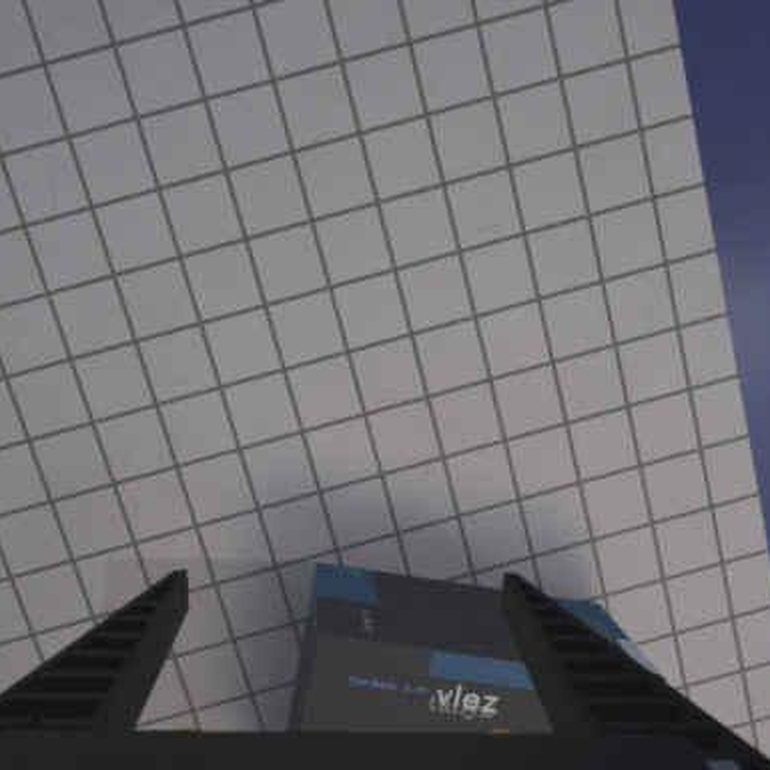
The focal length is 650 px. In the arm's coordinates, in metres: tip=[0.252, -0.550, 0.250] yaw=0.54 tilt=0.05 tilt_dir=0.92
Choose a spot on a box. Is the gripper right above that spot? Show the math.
Box: at (418, 656)
Where the gripper would land: (330, 414)
Gap right in the image ≈ 0.036 m
Gap up in the image ≈ -0.087 m
Image right, in the arm's axes = (cos(yaw), sin(yaw)) = (cos(0.54), sin(0.54)) = (0.858, 0.514)
Image up, in the arm's axes = (-sin(yaw), cos(yaw)) = (-0.514, 0.858)
Move = gap right × image right + gap up × image up = 0.036 × (0.858, 0.514) + (-0.087) × (-0.514, 0.858) = (0.076, -0.056) m
Goal = tip + move = (0.252, -0.550) + (0.076, -0.056) = (0.328, -0.606) m
Distance to move = √(0.076² + (-0.056)²) = 0.094 m
Lined up (within 0.02 m)? 0.094 ≥ 0.02, so no
